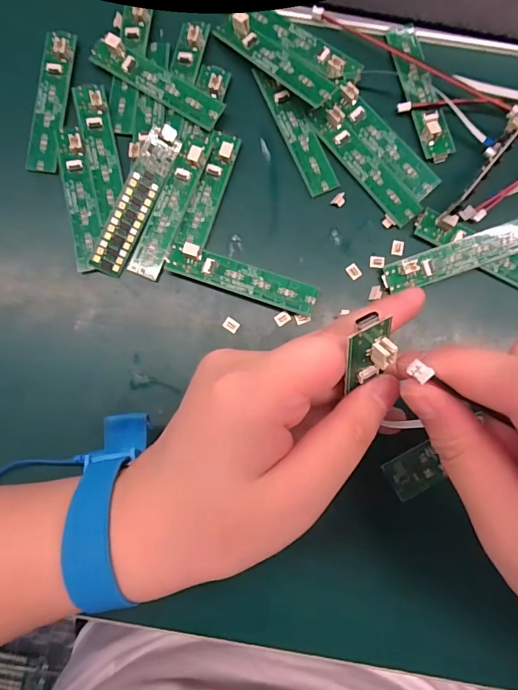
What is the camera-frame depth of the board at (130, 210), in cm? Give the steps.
Opposite edges: (169, 125), (100, 271)
True size parallel to the image plane ≈ 8.7 cm
Size in the image = √((169 - 100)² + (271 - 125)²) = 161 px
Focal length ≈ 410 px
Distance from the camera = focal length × true size / size in the image = 410 × 8.7 / 161 = 22.2 cm
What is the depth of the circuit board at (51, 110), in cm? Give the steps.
Opposite edges: (62, 31), (40, 173)
True size parallel to the image plane ≈ 8.1 cm
Size in the image = √((62 - 40)² + (173 - 31)²) = 144 px
Distance from the camera = focal length × true size / size in the image = 410 × 8.1 / 144 = 23.1 cm
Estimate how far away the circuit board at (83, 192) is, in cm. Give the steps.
Opposite edges: (67, 128), (93, 271)
True size parallel to the image plane ≈ 8.0 cm
Size in the image = √((93 - 67)² + (271 - 128)²) = 145 px
Distance from the camera = focal length × true size / size in the image = 410 × 8.0 / 145 = 22.6 cm
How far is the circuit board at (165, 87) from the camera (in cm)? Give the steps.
Opposite edges: (95, 43), (218, 119)
True size parallel to the image plane ≈ 8.1 cm
Size in the image = √((218 - 95)² + (119 - 43)²) = 145 px
Distance from the camera = focal length × true size / size in the image = 410 × 8.1 / 145 = 22.9 cm
